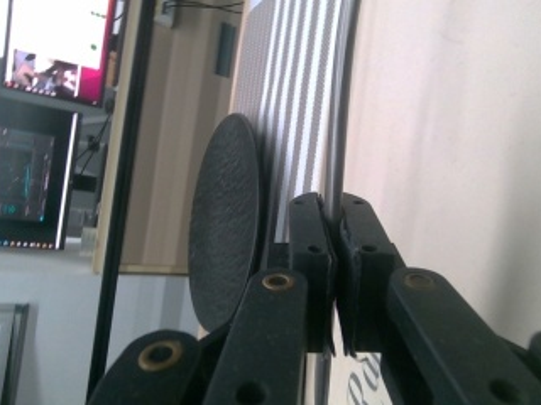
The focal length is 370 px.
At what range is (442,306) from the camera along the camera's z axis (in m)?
0.060

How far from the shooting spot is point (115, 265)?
108.0cm

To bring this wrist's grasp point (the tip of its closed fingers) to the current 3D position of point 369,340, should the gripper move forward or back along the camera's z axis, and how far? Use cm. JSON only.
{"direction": "back", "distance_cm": 3.6}

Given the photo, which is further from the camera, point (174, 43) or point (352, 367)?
point (174, 43)

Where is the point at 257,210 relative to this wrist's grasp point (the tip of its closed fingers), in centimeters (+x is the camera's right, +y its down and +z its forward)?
(-2.4, -0.2, 15.5)

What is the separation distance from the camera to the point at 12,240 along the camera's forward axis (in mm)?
1556

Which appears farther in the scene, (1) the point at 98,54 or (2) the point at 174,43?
(1) the point at 98,54

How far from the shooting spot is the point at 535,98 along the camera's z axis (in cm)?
11.8

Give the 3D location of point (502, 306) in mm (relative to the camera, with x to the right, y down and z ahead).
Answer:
(79, 35, 120)

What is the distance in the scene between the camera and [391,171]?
0.177 m

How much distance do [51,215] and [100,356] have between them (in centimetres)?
80.7

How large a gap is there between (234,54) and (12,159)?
1000 millimetres

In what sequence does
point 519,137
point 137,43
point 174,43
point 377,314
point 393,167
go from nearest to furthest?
point 377,314 < point 519,137 < point 393,167 < point 137,43 < point 174,43

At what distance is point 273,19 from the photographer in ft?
1.157

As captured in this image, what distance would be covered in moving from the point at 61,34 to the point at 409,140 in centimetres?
175.0

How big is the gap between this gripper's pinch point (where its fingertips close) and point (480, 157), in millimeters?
72

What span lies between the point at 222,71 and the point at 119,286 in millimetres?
911

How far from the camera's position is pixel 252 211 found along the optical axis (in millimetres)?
307

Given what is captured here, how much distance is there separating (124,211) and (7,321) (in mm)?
567

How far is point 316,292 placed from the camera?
0.243ft

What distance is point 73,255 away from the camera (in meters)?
1.546

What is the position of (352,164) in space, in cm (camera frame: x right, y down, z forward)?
(4.7, -2.2, 20.6)

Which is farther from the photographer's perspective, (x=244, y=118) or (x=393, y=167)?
(x=244, y=118)

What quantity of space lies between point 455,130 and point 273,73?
0.723 ft

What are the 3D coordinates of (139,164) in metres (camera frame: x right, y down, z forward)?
(-0.483, -0.141, 1.383)

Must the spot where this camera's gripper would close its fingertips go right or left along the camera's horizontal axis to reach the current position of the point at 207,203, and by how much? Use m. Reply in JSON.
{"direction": "left", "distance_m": 0.087}

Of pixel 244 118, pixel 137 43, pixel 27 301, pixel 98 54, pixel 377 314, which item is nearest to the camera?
pixel 377 314
